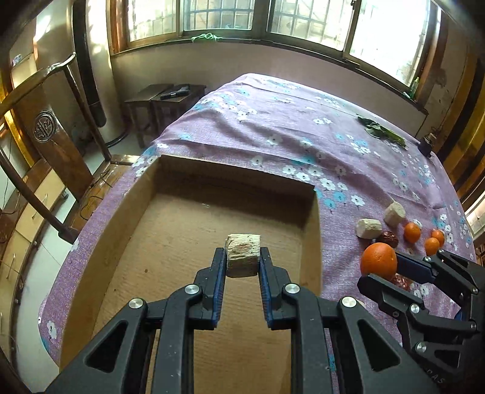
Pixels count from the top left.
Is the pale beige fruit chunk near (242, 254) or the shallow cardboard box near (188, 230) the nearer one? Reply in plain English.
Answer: The pale beige fruit chunk is the nearer one.
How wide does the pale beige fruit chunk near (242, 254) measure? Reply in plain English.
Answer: Looks like 2.0 centimeters.
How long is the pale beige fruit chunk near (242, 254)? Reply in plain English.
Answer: 2.8 centimeters or so.
